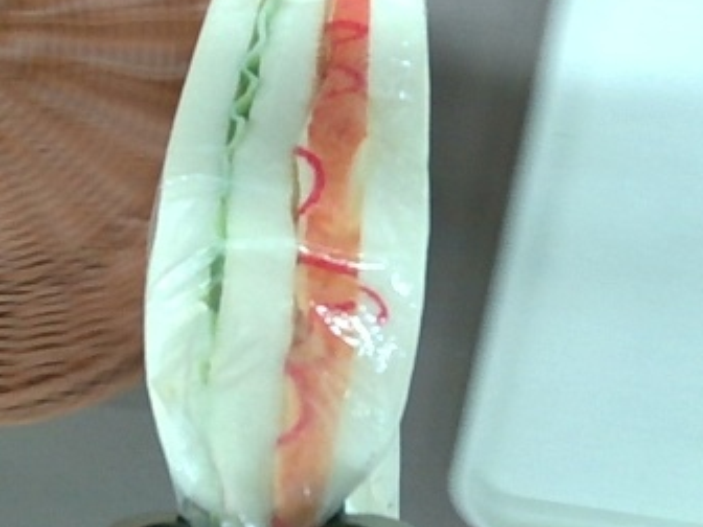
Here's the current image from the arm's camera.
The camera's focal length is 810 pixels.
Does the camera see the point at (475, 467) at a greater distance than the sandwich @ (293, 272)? yes
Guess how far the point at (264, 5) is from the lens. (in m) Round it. ~0.16 meters
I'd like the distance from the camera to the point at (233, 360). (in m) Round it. ~0.13 meters
